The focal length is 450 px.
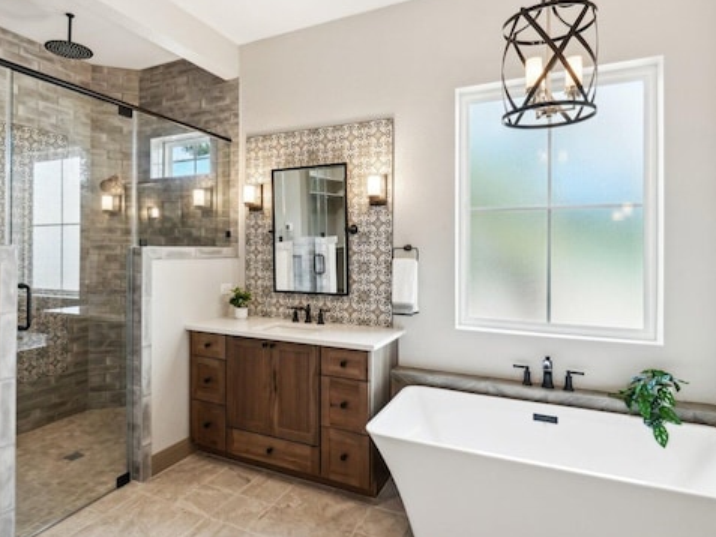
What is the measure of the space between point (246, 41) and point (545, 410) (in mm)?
3397

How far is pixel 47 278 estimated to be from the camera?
272 cm

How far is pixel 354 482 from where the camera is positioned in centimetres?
267

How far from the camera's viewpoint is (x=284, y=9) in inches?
122

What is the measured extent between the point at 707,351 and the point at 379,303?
180cm

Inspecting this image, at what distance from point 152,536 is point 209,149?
2593mm

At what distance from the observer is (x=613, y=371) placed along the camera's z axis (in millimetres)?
2691

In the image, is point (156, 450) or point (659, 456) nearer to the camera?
point (659, 456)

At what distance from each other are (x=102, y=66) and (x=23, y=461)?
3.35 meters

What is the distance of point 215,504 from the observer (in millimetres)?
2555

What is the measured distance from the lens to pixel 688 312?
256 cm

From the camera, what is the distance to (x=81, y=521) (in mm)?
2322

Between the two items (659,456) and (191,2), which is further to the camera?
(191,2)

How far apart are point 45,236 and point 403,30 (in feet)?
8.99

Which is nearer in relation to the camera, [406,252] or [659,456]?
[659,456]

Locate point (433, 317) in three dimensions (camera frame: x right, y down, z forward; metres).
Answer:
(0.49, 0.32, 3.05)

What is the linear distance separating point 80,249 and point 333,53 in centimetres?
226

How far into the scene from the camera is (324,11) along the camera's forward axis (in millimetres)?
3148

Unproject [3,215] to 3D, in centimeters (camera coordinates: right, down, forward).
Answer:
(-212, -32, 249)

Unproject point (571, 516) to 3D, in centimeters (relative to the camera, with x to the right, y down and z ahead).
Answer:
(84, 98, 190)

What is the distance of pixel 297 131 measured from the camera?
3377 mm
